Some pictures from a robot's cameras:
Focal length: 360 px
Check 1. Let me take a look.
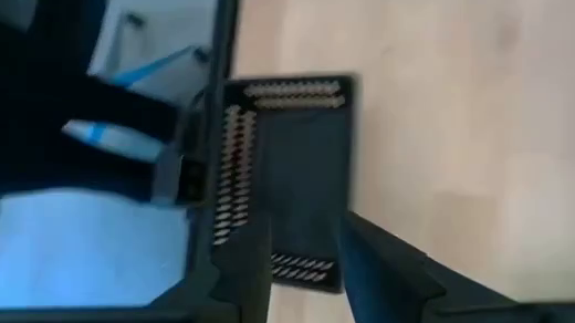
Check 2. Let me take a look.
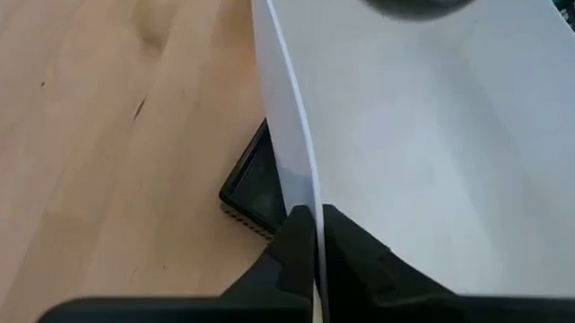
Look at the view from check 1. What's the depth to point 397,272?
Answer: 6.6 cm.
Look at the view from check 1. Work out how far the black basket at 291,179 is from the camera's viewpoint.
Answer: 32.4 cm.
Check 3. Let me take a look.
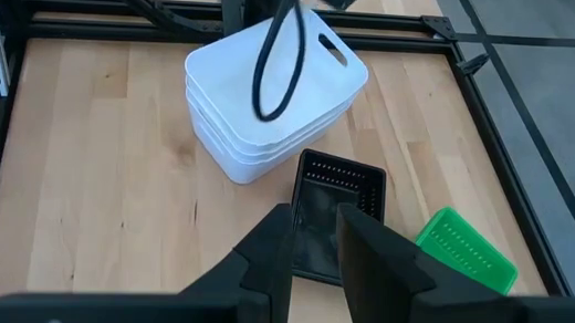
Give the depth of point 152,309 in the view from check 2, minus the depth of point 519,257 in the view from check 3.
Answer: -49.7 cm.
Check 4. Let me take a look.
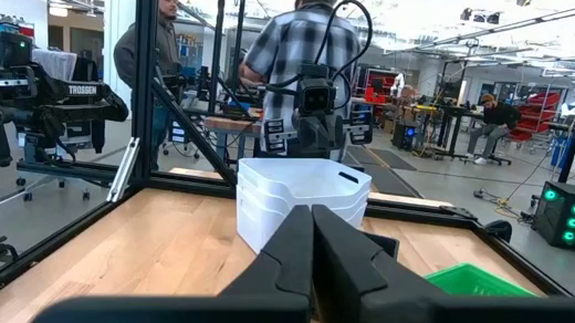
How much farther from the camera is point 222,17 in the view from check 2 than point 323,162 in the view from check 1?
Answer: 16.4 cm.
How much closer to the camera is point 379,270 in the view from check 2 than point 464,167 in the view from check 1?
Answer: 20.7 cm.
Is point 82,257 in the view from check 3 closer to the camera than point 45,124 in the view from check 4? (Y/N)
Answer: Y.
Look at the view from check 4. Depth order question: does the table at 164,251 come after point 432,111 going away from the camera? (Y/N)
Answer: N.
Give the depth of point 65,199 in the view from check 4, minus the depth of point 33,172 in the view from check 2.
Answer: 249.7 cm.
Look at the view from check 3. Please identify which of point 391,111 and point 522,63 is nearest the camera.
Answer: Point 391,111.
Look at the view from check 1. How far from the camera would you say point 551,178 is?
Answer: 25.3 cm.
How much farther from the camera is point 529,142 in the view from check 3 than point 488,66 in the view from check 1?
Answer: 155.3 cm.
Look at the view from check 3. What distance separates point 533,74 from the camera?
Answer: 210.7 cm.
